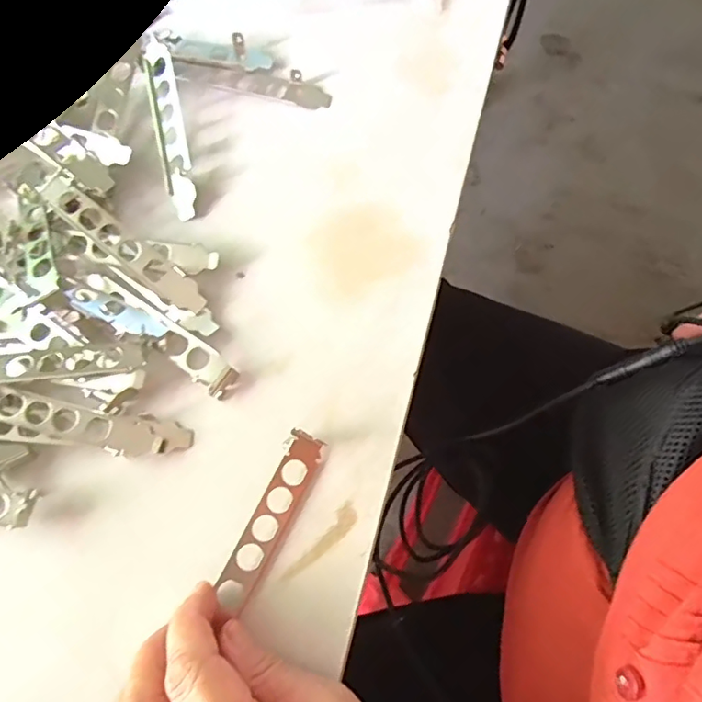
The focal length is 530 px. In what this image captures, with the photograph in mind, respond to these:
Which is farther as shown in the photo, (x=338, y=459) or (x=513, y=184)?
(x=513, y=184)

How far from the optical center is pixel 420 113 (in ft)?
1.115

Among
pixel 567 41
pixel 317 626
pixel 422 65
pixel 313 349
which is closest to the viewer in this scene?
pixel 317 626

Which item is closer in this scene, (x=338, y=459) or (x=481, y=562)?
(x=338, y=459)

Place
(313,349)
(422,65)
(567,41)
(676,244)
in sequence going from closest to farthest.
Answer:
(313,349), (422,65), (676,244), (567,41)

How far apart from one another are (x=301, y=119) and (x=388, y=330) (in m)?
0.151

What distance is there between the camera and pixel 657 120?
1124 millimetres

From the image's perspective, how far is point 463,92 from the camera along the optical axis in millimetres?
338

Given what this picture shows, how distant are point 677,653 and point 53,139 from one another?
41.4 cm

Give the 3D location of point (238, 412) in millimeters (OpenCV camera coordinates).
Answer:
(-62, 34, 295)

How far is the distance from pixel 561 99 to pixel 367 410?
1.133 meters

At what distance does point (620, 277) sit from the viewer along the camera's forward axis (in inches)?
41.19

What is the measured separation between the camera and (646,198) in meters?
1.063

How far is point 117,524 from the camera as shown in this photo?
0.284 m

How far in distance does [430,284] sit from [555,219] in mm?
892

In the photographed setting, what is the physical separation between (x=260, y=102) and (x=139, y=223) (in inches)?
4.31

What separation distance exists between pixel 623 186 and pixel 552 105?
0.779 feet

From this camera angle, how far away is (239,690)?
0.697ft

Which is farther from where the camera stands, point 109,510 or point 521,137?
point 521,137

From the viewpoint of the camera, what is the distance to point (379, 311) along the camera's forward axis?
0.307m

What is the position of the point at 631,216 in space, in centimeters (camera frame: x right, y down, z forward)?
(56.1, -26.9, 106.4)

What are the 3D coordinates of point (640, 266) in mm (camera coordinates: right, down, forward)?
(567, -166, 1041)

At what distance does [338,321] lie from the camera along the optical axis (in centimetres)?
30.6
